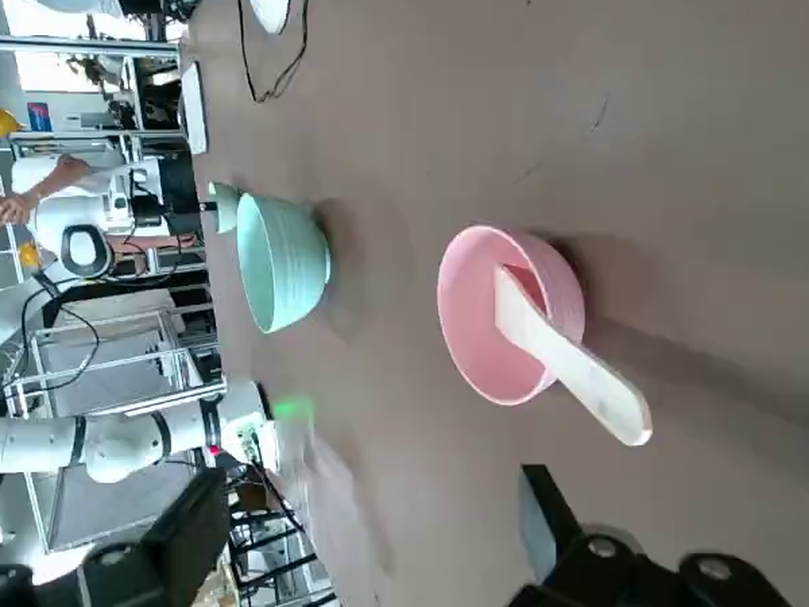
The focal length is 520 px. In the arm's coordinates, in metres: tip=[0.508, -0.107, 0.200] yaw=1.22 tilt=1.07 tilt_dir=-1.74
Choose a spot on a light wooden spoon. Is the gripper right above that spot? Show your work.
Light wooden spoon: pixel (610, 397)
Going straight down, the gripper lands at: (760, 338)
Error right in the picture ~ -0.011 m
Error up in the picture ~ -0.013 m
Picture right, in the arm's axes = (cos(yaw), sin(yaw)) = (cos(1.22), sin(1.22)) = (0.344, 0.939)
Picture up, in the arm's axes = (-sin(yaw), cos(yaw)) = (-0.939, 0.344)
Move = error right * picture right + error up * picture up = -0.011 * (0.344, 0.939) + (-0.013) * (-0.939, 0.344) = (0.008, -0.015) m
New position = tip + move = (0.508, -0.107) + (0.008, -0.015) = (0.516, -0.122) m
Distance to move = sqrt(0.008**2 + (-0.015)**2) = 0.017 m
Lined up (within 0.02 m)? 0.017 < 0.02, so yes
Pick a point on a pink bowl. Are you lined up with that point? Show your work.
Pink bowl: pixel (499, 370)
Going straight down, the gripper lands at: (760, 338)
Error right in the picture ~ -0.148 m
Error up in the picture ~ -0.068 m
Picture right, in the arm's axes = (cos(yaw), sin(yaw)) = (cos(1.22), sin(1.22)) = (0.344, 0.939)
Picture up, in the arm's axes = (-sin(yaw), cos(yaw)) = (-0.939, 0.344)
Move = error right * picture right + error up * picture up = -0.148 * (0.344, 0.939) + (-0.068) * (-0.939, 0.344) = (0.013, -0.162) m
New position = tip + move = (0.508, -0.107) + (0.013, -0.162) = (0.521, -0.269) m
Distance to move = sqrt(0.013**2 + (-0.162)**2) = 0.163 m
Lined up (within 0.02 m)? 0.163 >= 0.02, so no
